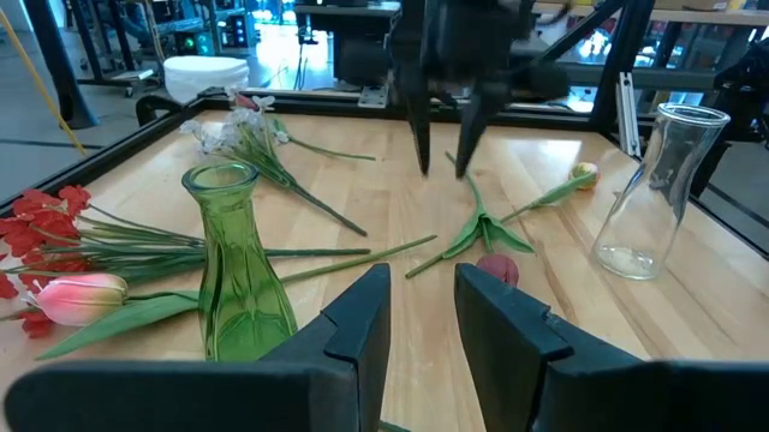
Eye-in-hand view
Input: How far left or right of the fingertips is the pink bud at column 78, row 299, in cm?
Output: Left 20.7 cm
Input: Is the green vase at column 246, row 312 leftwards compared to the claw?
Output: Yes
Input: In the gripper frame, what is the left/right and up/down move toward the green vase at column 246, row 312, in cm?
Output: Left 9.3 cm, down 7.3 cm
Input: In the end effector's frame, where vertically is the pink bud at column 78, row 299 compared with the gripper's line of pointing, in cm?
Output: Down 7.6 cm
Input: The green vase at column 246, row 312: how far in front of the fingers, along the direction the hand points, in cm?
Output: 9.9 cm
